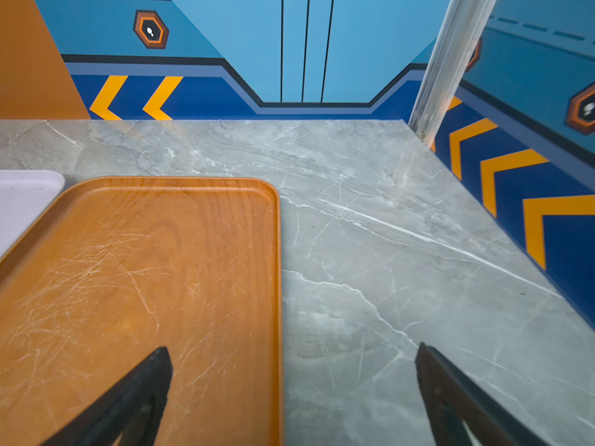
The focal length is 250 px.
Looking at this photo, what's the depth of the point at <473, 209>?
29.8 cm

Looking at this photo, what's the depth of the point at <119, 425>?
6.9 cm

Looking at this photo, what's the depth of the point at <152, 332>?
17.9 cm

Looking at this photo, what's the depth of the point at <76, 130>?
36.4 cm

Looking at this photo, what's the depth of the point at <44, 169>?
30.0 cm

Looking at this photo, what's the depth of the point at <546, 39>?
27.4 cm

